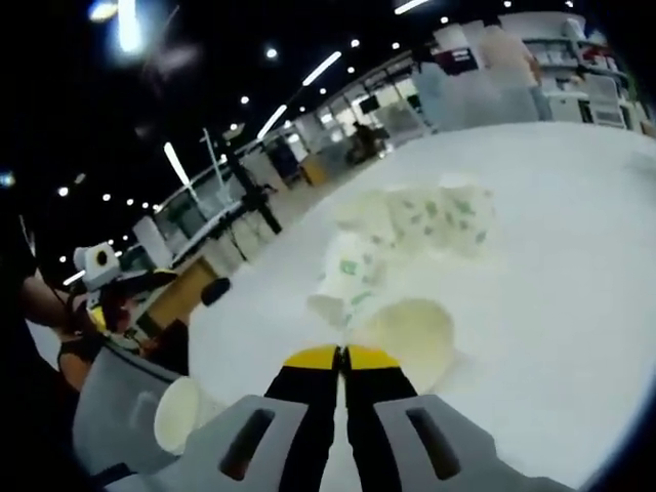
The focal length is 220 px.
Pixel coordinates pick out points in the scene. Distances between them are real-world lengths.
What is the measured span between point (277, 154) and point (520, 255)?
6.189 m

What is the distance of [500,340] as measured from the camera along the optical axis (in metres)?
0.123

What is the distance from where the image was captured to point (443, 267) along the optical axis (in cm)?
22.3

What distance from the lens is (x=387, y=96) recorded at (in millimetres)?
4703

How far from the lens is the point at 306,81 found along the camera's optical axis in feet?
12.227

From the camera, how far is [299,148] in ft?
18.145

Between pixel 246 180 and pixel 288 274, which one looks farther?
pixel 246 180

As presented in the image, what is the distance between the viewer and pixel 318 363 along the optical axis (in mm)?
86

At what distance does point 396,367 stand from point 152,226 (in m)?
6.699

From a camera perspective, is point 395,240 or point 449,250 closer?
point 449,250

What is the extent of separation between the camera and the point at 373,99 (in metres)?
3.711

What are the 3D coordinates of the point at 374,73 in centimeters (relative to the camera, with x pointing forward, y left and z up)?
(438.9, -96.5, 474.9)

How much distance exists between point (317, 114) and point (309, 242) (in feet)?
19.811

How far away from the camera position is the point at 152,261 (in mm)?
4292

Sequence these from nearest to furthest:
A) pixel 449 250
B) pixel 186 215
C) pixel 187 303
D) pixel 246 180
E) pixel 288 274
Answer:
pixel 449 250, pixel 288 274, pixel 246 180, pixel 187 303, pixel 186 215

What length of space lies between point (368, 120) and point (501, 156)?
223.12 inches

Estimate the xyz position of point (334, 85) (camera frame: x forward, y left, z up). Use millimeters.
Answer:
(4739, 114, 4496)

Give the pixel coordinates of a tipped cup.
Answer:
(410, 333)
